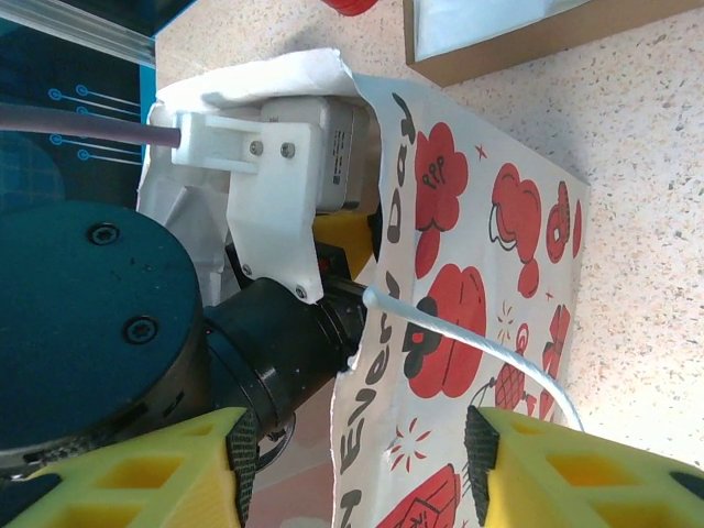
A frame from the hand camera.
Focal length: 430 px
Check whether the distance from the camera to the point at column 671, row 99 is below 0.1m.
no

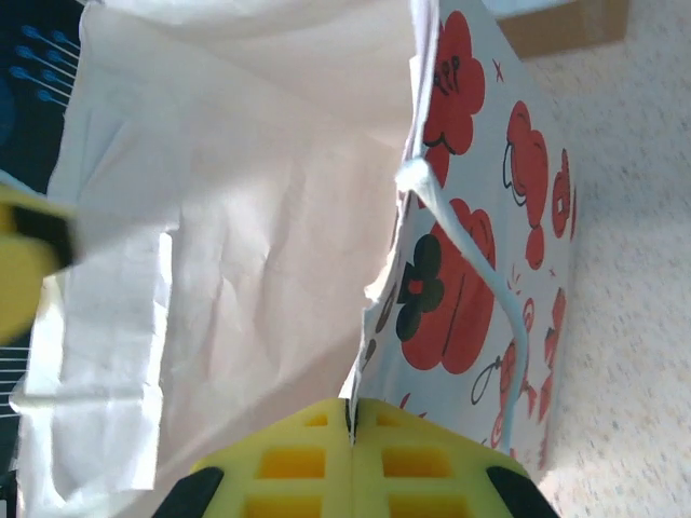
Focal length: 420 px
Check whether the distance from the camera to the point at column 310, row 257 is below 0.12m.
no

